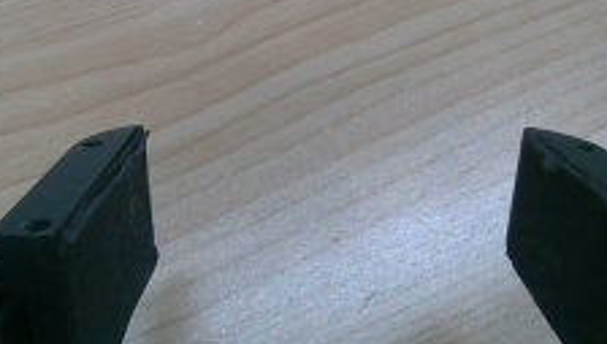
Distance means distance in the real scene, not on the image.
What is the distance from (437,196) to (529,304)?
3.1 centimetres

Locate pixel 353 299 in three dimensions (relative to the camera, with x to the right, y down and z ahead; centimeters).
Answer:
(1.0, 2.7, 12.4)

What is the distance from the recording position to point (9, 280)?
0.070m

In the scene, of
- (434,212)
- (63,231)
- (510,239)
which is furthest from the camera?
(434,212)

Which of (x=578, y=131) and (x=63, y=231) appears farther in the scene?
(x=578, y=131)

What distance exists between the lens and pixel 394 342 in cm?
11.9

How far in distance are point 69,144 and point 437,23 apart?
0.104 metres

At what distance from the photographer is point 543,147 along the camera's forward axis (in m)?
0.097

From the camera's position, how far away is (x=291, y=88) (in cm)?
15.1

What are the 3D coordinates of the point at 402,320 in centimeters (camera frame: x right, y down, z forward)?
(2.0, 3.1, 12.2)

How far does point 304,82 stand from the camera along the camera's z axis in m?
0.153

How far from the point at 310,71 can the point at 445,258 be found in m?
0.060

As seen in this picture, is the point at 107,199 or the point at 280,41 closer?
the point at 107,199

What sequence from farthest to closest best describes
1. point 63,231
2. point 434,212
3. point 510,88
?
point 510,88 > point 434,212 > point 63,231

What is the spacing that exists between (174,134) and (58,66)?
0.124 ft

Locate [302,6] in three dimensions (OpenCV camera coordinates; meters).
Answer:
(0.000, -0.047, 0.167)

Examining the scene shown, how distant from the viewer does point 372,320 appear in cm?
12.1

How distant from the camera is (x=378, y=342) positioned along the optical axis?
11.9cm

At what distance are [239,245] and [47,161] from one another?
0.164 feet

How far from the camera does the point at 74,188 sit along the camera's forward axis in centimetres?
7.9

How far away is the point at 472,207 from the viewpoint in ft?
0.449

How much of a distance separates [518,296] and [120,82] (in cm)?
10.8
